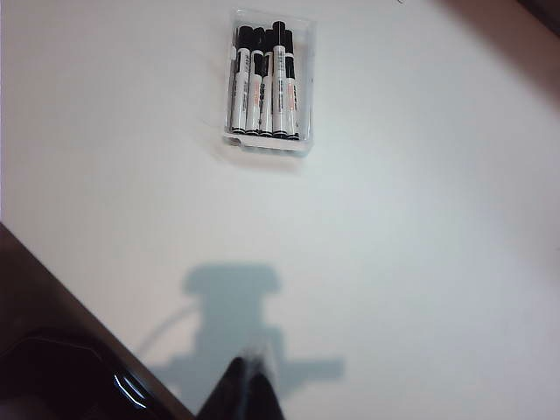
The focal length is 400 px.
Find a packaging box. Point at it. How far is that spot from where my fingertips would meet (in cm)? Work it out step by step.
Where the fingertips would meet: at (247, 363), depth ~ 9.6 cm
Packaging box: at (304, 36), depth ~ 50.4 cm
Forward = object depth - fingertip depth = 50.4 - 9.6 = 40.8 cm
Right of the fingertips ~ 3.3 cm
Down from the fingertips ~ -25.5 cm
Distance = sqrt(forward**2 + right**2 + down**2) = sqrt(40.8**2 + 3.3**2 + (-25.5)**2) = 48.2 cm
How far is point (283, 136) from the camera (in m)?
0.443
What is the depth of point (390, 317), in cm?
43.4
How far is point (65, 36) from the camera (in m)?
0.448
